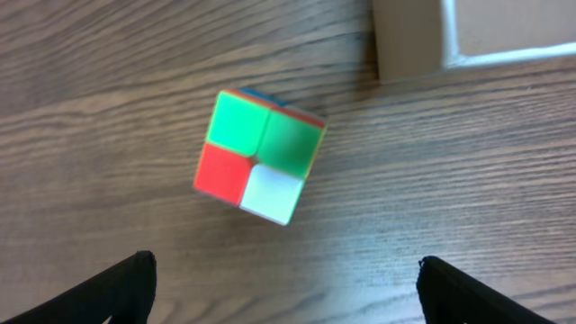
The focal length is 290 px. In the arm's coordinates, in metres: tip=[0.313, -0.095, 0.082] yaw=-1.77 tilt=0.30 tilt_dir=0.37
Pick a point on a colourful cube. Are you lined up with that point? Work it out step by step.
Colourful cube: at (265, 135)
Spot straight below the gripper: (311, 187)
Offset right in the picture ~ -0.017 m
Offset up in the picture ~ 0.038 m
Picture right, in the arm's axes = (cos(yaw), sin(yaw)) = (cos(-1.77), sin(-1.77)) = (-0.198, -0.980)
Picture up, in the arm's axes = (-sin(yaw), cos(yaw)) = (0.980, -0.198)
Move = offset right * picture right + offset up * picture up = -0.017 * (-0.198, -0.980) + 0.038 * (0.980, -0.198) = (0.041, 0.009) m
Goal = tip + move = (0.313, -0.095) + (0.041, 0.009) = (0.354, -0.086) m
Length of the move = sqrt(0.041**2 + 0.009**2) = 0.042 m
Lined up (within 0.02 m)? 0.042 >= 0.02, so no
